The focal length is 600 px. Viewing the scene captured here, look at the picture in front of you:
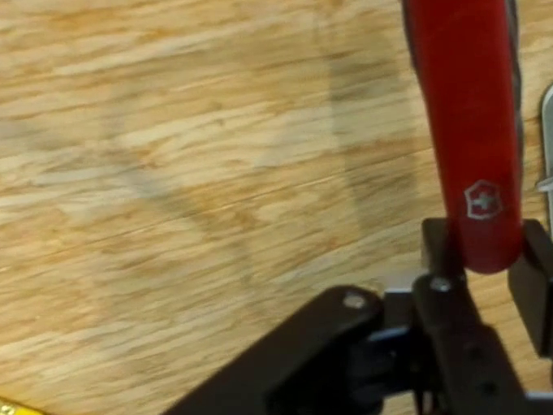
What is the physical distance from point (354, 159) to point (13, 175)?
0.353ft

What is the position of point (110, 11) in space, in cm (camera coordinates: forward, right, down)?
(17.6, -4.5, -5.5)

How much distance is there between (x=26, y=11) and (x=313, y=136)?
0.089 m

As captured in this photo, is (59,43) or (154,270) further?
(154,270)

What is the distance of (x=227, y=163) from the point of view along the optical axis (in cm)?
20.4

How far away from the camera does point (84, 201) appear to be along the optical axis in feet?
0.679

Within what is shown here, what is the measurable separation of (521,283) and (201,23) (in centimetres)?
11.7

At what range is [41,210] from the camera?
0.207 metres

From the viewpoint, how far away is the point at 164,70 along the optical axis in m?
0.185

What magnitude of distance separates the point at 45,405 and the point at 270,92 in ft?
0.513

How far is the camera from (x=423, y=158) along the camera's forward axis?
209 mm

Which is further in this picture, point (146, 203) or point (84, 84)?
point (146, 203)

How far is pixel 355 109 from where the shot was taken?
0.197 meters

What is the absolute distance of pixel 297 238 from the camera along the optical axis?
222mm

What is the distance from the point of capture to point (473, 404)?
81 millimetres

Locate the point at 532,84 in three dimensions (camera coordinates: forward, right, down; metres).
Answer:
(0.196, 0.089, -0.043)

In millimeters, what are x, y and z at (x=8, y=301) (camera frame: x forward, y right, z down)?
(225, -91, 32)

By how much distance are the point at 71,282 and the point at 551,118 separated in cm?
17.9

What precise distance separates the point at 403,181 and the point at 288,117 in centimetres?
5.0

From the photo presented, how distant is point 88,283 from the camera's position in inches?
8.84

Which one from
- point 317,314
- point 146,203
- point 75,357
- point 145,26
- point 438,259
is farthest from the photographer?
point 75,357

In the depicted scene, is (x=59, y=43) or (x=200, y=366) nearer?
(x=59, y=43)

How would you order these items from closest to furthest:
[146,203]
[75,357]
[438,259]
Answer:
[438,259] < [146,203] < [75,357]
